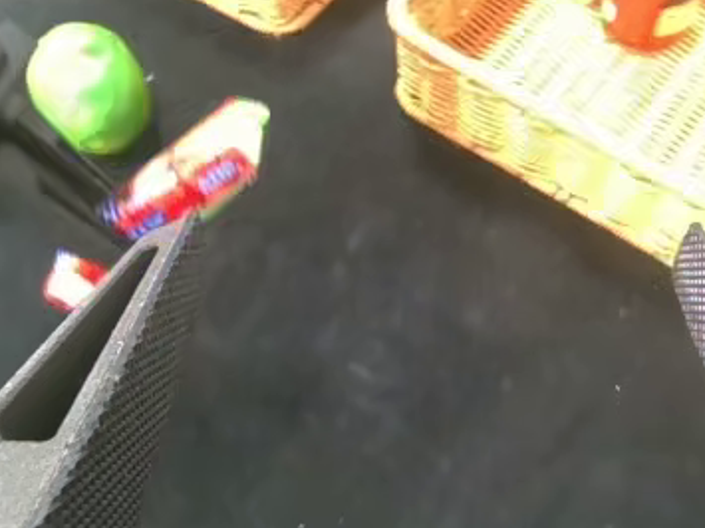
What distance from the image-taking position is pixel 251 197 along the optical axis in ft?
1.276

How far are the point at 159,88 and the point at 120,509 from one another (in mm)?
387

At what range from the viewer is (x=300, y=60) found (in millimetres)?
432

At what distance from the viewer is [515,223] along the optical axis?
1.180ft

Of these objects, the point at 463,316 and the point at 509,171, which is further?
the point at 509,171

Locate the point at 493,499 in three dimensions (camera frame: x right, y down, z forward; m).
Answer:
(0.067, 0.110, 0.297)

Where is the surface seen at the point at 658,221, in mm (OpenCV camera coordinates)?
(152, -21, 311)

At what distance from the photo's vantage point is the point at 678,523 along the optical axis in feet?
0.926

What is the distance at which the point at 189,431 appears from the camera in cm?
33.1

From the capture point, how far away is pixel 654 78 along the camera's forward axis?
0.374m

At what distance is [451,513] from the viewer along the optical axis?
0.297 meters

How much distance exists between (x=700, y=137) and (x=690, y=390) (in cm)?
14.5

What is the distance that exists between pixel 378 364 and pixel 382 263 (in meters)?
0.058

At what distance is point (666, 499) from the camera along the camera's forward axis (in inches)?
11.31

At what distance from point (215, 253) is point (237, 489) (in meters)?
0.132

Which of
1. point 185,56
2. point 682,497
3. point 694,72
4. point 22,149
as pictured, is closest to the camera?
point 22,149

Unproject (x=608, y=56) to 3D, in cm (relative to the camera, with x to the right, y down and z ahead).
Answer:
(15.6, -12.6, 38.4)

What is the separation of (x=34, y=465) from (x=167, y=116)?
14.63 inches

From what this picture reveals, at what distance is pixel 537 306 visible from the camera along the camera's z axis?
33.7 cm

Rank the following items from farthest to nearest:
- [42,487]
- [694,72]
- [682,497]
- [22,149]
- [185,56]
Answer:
[185,56] → [694,72] → [682,497] → [22,149] → [42,487]

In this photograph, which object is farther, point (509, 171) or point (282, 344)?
point (509, 171)

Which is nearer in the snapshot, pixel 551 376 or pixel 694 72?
pixel 551 376
